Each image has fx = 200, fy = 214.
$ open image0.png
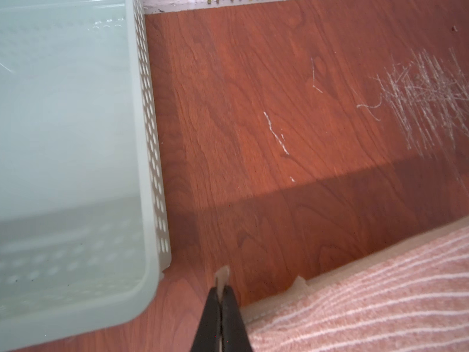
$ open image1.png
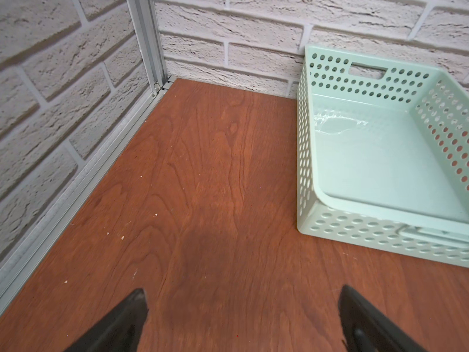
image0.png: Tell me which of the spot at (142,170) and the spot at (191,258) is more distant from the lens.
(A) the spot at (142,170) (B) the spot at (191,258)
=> (B)
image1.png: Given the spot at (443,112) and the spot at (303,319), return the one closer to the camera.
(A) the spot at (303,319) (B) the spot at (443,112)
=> (A)
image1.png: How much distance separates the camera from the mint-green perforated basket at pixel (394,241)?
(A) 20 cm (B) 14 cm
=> (A)
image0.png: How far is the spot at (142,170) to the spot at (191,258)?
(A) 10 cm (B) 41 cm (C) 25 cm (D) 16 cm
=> (A)
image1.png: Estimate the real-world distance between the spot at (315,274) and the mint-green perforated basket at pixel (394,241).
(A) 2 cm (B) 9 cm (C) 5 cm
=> (B)
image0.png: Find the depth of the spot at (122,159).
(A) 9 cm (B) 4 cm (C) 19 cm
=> (C)
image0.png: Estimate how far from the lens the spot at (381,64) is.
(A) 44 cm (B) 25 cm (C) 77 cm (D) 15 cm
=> (B)
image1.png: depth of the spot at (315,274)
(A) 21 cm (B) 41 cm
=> (A)
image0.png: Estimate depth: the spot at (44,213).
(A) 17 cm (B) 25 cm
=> (A)
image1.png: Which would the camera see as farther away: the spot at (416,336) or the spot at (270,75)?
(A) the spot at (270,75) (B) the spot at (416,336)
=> (A)
